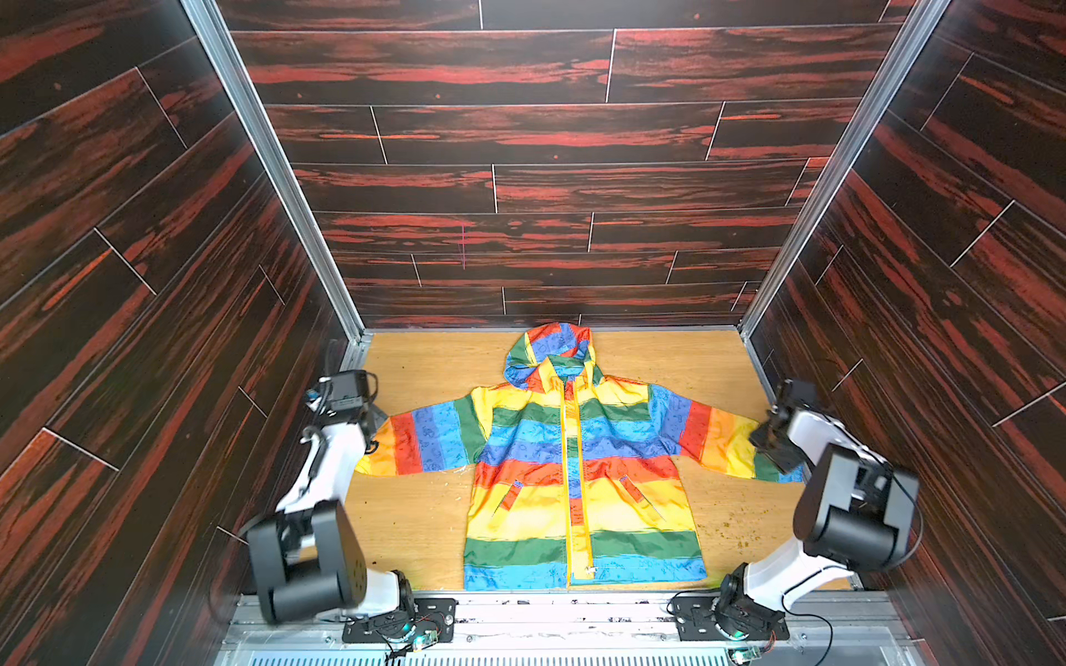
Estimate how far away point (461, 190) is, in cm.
90.9
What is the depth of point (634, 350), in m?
1.17
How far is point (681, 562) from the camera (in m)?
0.82
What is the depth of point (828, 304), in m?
0.92
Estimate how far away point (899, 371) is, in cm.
73.5
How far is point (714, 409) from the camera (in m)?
1.04
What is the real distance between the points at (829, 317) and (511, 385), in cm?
75.4
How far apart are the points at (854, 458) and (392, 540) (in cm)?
80.8
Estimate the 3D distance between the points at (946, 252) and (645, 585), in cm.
76.5
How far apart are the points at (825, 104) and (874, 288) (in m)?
0.37
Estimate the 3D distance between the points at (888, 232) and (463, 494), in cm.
98.7
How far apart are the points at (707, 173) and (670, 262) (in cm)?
23.5
